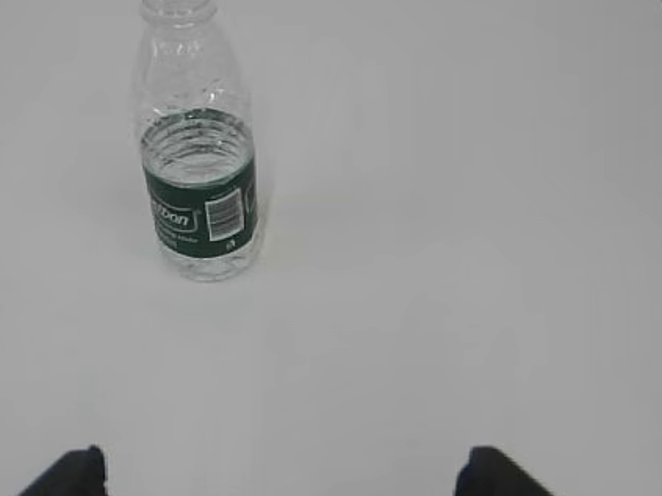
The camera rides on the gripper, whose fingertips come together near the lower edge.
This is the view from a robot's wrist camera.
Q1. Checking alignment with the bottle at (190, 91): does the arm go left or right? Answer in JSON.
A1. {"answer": "left"}

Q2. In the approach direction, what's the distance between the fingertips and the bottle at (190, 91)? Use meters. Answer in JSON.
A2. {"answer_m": 0.268}

